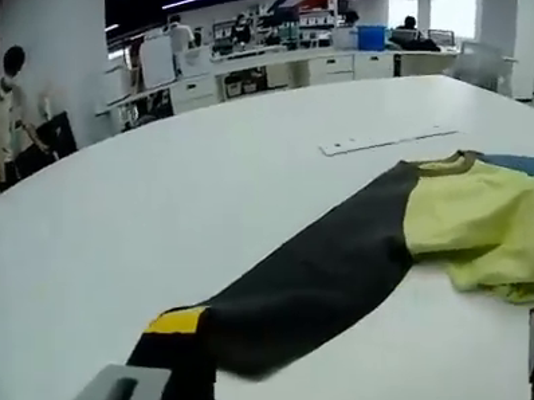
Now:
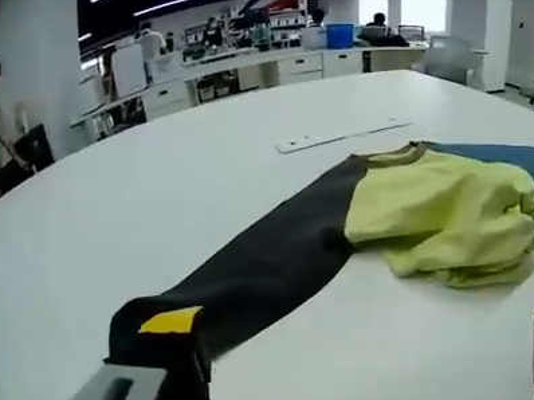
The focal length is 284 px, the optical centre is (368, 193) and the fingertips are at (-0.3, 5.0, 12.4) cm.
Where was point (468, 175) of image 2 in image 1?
[527, 190]
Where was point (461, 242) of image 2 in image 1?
[523, 258]
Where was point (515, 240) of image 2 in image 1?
out of view
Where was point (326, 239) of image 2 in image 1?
[390, 249]
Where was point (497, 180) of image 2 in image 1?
out of view
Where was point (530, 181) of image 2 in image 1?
out of view
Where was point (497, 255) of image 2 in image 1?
out of view
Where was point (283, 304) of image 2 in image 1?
[345, 315]
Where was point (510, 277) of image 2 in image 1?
out of view
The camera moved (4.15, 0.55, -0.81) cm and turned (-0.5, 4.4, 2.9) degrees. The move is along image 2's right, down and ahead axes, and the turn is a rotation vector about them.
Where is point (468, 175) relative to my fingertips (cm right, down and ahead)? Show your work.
In image 1: (527, 190)
Lens distortion: too large to triangulate
Estimated depth ≈ 28.4 cm
Right of the camera ≈ 10.5 cm
Down from the camera ≈ -2.0 cm
Offset = (right, down, depth) - fingertips = (10.5, -2.0, 28.4) - (-0.3, 5.0, 12.4) = (10.8, -7.0, 16.0) cm
If I closed now, would that point be between the fingertips? no
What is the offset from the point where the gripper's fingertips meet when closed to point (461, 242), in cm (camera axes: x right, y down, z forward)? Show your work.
In image 1: (523, 258)
Lens distortion: too large to triangulate
Estimated depth ≈ 24.5 cm
Right of the camera ≈ 8.3 cm
Down from the camera ≈ 4.4 cm
Offset = (right, down, depth) - fingertips = (8.3, 4.4, 24.5) - (-0.3, 5.0, 12.4) = (8.6, -0.6, 12.1) cm
If I closed now, would that point be between the fingertips? no
